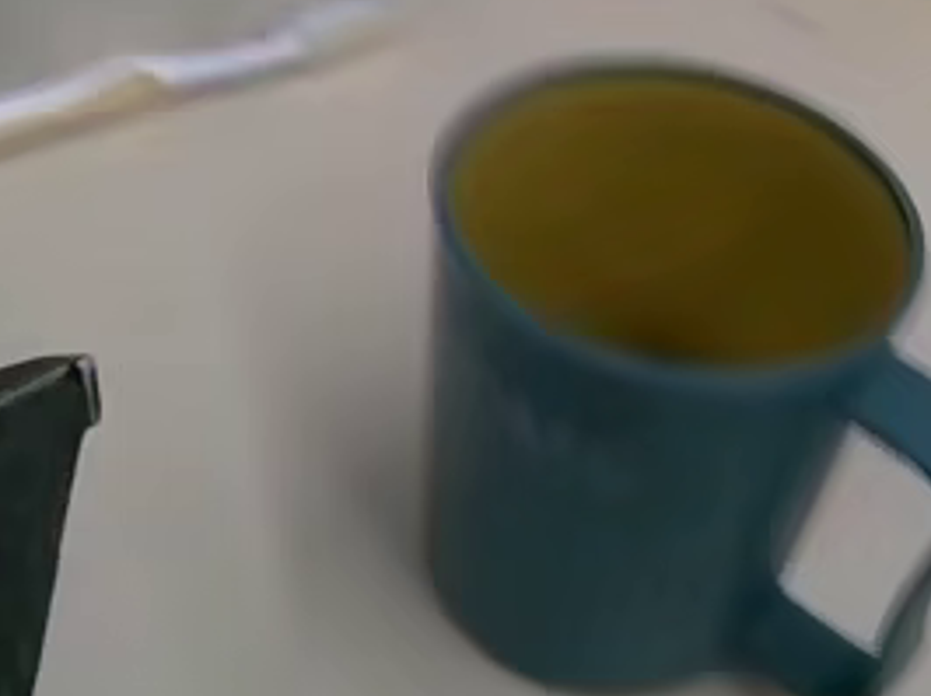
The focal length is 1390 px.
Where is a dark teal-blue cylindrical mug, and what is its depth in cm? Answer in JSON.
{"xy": [610, 470], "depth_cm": 19.8}
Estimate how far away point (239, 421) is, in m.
0.280
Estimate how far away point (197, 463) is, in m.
0.271
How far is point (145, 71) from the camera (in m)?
0.342
